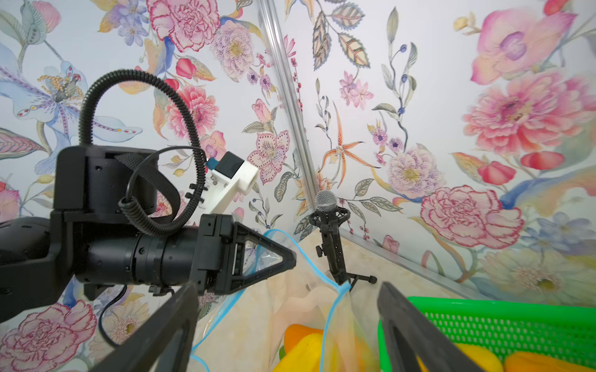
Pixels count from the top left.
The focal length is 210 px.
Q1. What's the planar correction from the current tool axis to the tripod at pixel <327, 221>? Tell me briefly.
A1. You'd move 7.8 centimetres to the right and 19.7 centimetres down.

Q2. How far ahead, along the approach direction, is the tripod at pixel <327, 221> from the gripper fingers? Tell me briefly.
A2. About 31.1 centimetres.

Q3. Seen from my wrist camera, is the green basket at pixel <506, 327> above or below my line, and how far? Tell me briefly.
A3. Should be 23.2 centimetres down.

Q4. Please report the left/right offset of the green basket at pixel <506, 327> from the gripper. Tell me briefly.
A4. Roughly 31.5 centimetres to the right.

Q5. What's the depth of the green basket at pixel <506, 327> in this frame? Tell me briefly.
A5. About 30.6 centimetres from the camera.

